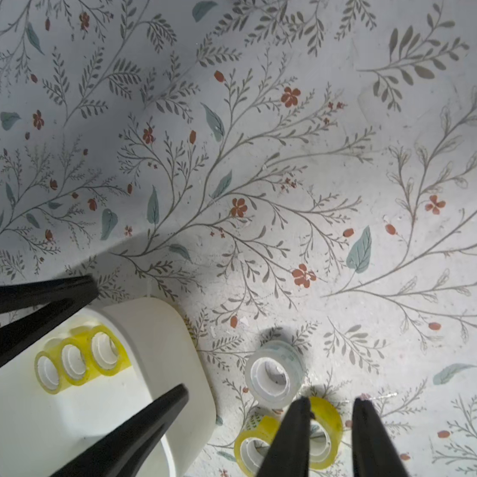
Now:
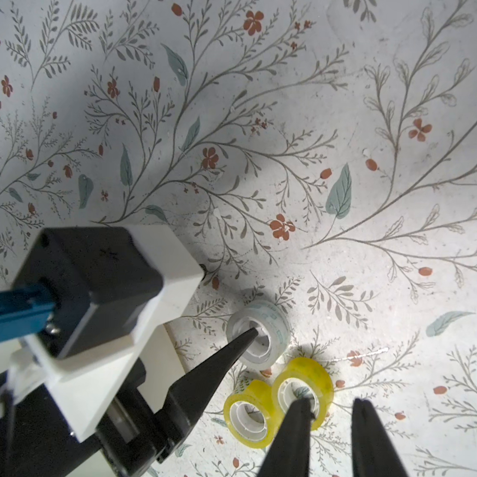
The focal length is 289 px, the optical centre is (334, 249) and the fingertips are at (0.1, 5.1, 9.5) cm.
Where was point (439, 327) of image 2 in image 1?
[445, 377]
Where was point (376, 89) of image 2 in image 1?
[398, 166]
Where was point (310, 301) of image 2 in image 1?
[326, 345]
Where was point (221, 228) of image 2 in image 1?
[244, 272]
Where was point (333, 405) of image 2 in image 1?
[341, 444]
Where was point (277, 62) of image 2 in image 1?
[310, 133]
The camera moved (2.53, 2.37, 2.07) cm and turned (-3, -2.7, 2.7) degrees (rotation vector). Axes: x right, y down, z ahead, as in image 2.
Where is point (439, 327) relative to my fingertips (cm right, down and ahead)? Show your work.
Same point in image 1: (445, 377)
Lens distortion: small, but non-square pixels can throw off triangulation
Depth ≈ 18.9 cm
Right of the camera ≈ 6.9 cm
Down from the camera ≈ 4.7 cm
From the fingertips = (right, down, depth) - fingertips = (6.9, 4.7, 18.9) - (0.1, 5.1, 9.5) = (6.8, -0.4, 9.4) cm
Would closing now pinch that exact spot? no
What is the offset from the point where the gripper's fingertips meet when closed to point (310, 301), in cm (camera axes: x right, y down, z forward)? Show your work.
Same point in image 1: (326, 345)
Lens distortion: small
Without the rotation = (326, 345) rotated by (3, 2.7, -2.7) degrees = (344, 328)
Parallax in x = 344 - 310 = 34 px
Pixels from centre = 344 - 334 = 10 px
Depth = (focal length × move right - pixels from centre × move ahead) / parallax = (289 × 2.53 - 10 × 2.07) / 34 = (731.17 - 20.7) / 34 = 710.47 / 34 = 20.9 cm
Right of the camera ≈ -1.7 cm
Down from the camera ≈ 3.5 cm
From the fingertips = (right, down, depth) - fingertips = (-1.7, 3.5, 20.9) - (0.1, 5.1, 9.5) = (-1.8, -1.6, 11.4) cm
Would closing now pinch that exact spot? no
